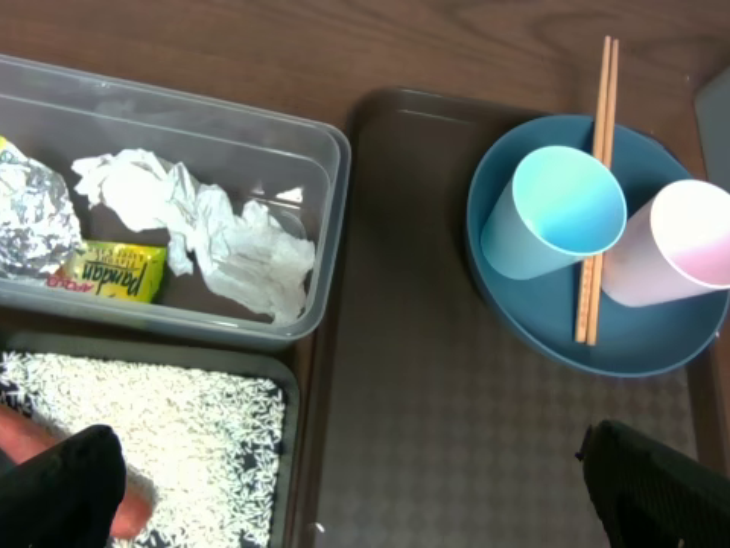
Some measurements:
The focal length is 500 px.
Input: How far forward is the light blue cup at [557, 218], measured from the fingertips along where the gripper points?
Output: 10.7 in
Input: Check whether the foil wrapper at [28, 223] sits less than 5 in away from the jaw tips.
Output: Nope
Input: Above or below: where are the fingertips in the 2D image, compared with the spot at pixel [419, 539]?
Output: Above
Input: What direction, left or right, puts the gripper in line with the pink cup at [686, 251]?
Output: Right
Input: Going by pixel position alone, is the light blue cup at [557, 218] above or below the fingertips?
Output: Above
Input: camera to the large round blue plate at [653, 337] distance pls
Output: 14.2 in
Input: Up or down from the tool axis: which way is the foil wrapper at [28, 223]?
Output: Down
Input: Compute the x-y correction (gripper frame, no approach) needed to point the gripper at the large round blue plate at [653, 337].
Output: Right: 8.8 in, down: 5.0 in
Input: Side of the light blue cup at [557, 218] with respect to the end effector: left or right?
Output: Right
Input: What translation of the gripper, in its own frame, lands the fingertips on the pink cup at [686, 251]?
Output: Right: 9.7 in, down: 2.8 in, forward: 10.2 in
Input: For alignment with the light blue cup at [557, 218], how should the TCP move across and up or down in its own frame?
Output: Right: 6.0 in, down: 2.0 in
